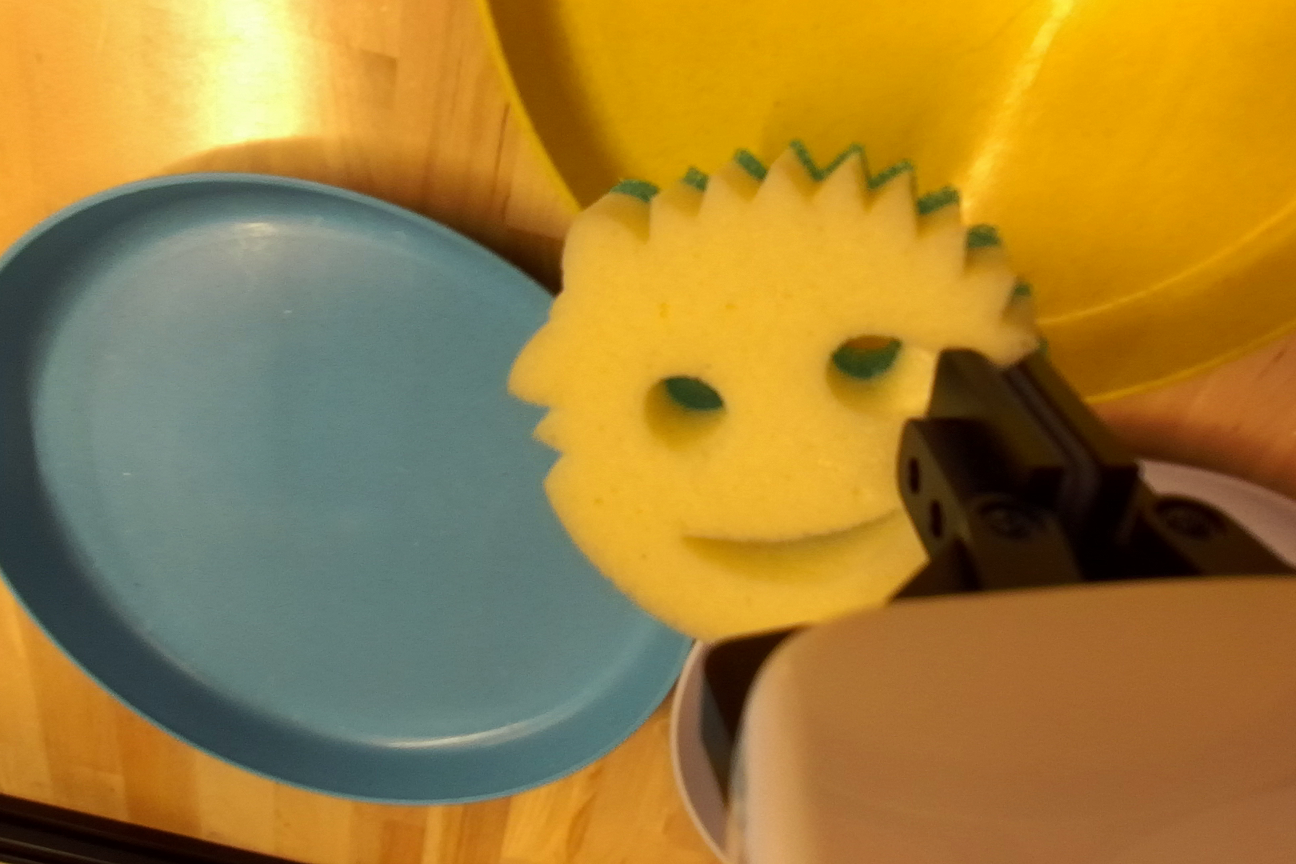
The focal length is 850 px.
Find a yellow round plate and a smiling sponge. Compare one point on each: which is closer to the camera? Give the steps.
Yellow round plate: pixel (1177, 139), depth ≈ 21.6 cm
Smiling sponge: pixel (772, 286), depth ≈ 14.5 cm
Compare the depths: 14.5 < 21.6
Answer: smiling sponge
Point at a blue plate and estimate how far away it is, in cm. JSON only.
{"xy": [249, 460], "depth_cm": 29.4}
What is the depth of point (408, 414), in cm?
27.9
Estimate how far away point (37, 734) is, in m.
0.38
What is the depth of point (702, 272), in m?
0.14
